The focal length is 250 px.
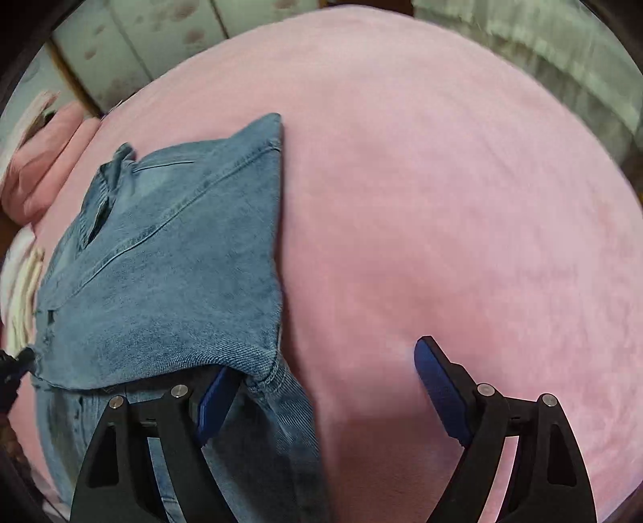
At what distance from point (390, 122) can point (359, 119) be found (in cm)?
2.3

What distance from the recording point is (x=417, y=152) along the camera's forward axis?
0.477 ft

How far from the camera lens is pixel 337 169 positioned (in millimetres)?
149

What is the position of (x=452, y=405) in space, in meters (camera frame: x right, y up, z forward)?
(0.045, -0.046, 0.071)

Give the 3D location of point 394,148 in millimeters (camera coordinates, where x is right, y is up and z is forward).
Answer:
(46, 86, 148)

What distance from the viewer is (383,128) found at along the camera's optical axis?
154mm

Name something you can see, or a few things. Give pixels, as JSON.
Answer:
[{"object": "denim jacket", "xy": [168, 262]}, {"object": "pink bedcover", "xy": [442, 200]}]

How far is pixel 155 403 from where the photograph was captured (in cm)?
6.1

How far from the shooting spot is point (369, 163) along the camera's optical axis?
147 mm

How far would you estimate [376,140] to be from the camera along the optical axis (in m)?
0.15

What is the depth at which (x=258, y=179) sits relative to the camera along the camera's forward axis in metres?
0.15

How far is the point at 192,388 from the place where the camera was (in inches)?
2.86
